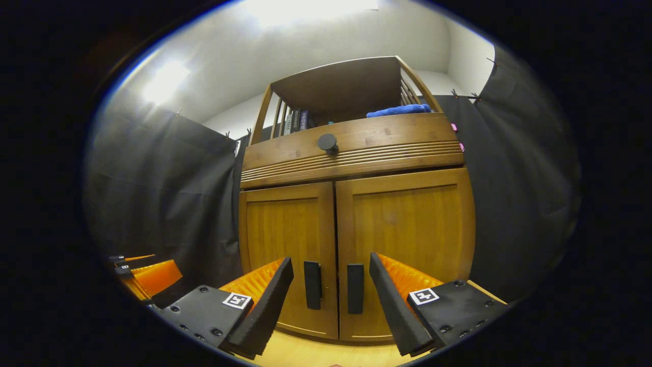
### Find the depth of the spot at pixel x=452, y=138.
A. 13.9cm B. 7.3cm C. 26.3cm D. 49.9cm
C

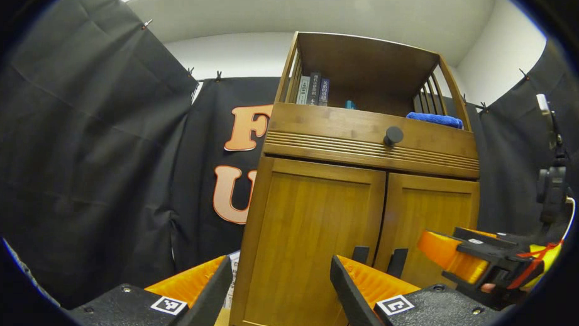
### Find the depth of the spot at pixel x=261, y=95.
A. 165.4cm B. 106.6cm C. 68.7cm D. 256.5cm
B

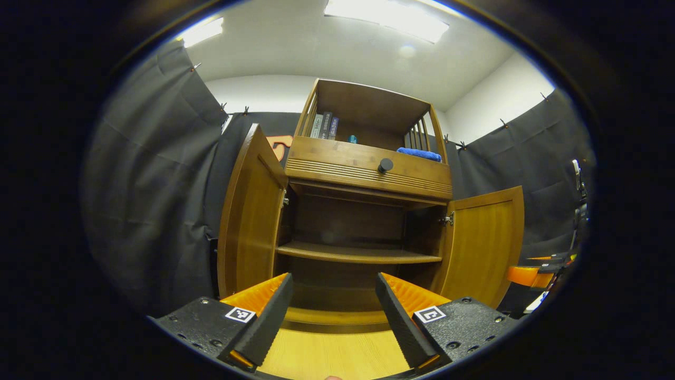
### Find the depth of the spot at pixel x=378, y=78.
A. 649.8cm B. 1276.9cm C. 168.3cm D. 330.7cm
C

